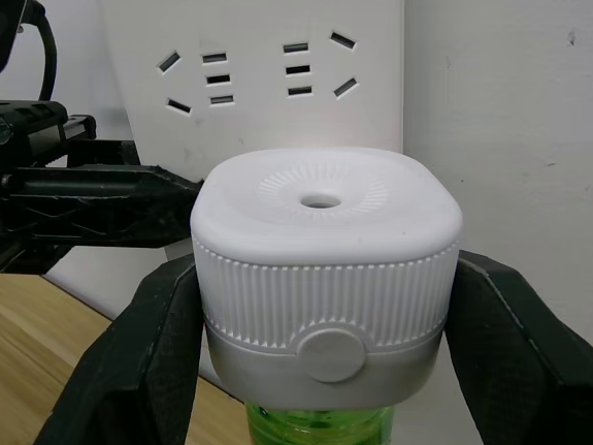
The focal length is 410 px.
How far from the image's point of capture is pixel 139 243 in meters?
0.130

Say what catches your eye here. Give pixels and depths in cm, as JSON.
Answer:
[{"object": "green bottle", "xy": [317, 434], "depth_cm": 9.4}, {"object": "heater", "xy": [325, 273], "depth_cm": 7.0}]

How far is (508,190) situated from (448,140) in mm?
30

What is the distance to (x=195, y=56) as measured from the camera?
0.375 ft

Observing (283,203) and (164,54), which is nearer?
(283,203)

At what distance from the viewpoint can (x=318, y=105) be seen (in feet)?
0.393

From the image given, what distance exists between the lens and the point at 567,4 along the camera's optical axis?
0.121 m

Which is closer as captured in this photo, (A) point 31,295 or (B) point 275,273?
(B) point 275,273

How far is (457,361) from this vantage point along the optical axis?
0.282ft

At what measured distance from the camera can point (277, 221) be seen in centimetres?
7.6

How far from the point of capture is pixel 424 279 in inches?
2.90

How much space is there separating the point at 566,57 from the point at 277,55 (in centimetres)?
9.2

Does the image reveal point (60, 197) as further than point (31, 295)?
No

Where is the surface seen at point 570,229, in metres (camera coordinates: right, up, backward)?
(0.103, -0.003, -0.153)

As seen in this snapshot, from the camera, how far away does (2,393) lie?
329 mm

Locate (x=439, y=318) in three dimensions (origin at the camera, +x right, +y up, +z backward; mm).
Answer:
(29, -19, -82)

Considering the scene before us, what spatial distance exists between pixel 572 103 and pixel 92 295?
43.6 centimetres

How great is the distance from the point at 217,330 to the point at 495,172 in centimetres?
12.5
